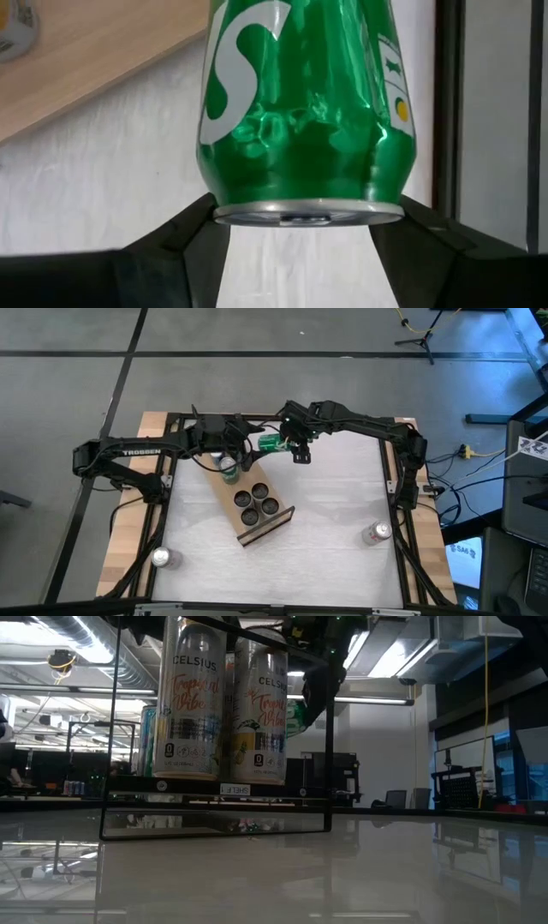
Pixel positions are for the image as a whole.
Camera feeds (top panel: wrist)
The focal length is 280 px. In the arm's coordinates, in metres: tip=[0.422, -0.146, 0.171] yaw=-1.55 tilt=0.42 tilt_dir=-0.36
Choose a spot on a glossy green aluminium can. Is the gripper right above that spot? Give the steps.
Glossy green aluminium can: at (305, 111)
Going straight down, the gripper lands at: (299, 201)
Gap right in the picture ≈ -0.008 m (measured parallel to the ground, though from here the point appears right of the landing spot)
Gap up in the picture ≈ 0.028 m
Picture right, in the arm's axes = (cos(yaw), sin(yaw)) = (cos(-1.55), sin(-1.55)) = (0.021, -1.000)
Picture up, in the arm's axes = (-sin(yaw), cos(yaw)) = (1.000, 0.021)
Move = gap right × picture right + gap up × picture up = -0.008 × (0.021, -1.000) + 0.028 × (1.000, 0.021) = (0.028, 0.009) m
Goal = tip + move = (0.422, -0.146) + (0.028, 0.009) = (0.450, -0.137) m
Distance to move = √(0.028² + 0.009²) = 0.029 m
Lined up (within 0.02 m)? 0.029 ≥ 0.02, so no
